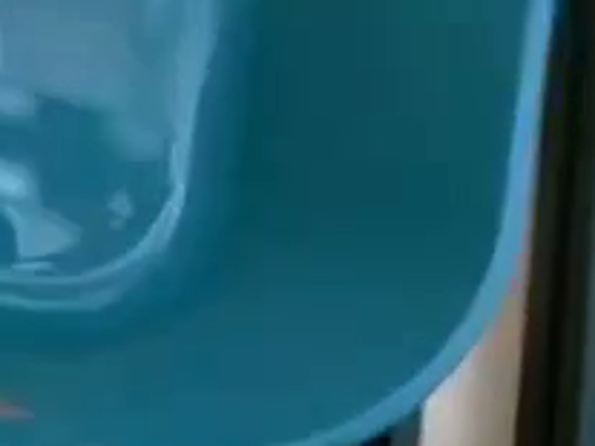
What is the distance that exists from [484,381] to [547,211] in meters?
0.04

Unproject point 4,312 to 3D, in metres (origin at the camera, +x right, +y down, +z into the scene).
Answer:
(-0.050, 0.015, 0.156)

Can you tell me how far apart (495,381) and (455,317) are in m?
0.09

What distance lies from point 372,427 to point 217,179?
85 millimetres

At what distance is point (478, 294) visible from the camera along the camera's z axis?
103 millimetres

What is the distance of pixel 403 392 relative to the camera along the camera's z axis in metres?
0.10

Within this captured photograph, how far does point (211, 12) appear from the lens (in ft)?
0.57

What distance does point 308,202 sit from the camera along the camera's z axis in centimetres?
14.6

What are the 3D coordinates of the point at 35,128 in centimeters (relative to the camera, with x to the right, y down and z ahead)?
(-4.6, -1.6, 16.1)

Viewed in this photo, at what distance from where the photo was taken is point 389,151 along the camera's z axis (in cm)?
13.0

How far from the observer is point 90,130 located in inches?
6.50

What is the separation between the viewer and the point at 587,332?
0.620 feet

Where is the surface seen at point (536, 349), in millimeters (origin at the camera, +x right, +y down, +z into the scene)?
(49, 26, 194)

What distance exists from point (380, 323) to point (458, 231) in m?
0.01

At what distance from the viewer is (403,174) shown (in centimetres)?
12.6

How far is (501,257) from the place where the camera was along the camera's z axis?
10.4 centimetres

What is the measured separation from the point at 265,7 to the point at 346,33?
0.099ft

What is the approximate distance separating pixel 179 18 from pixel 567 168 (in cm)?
8.5
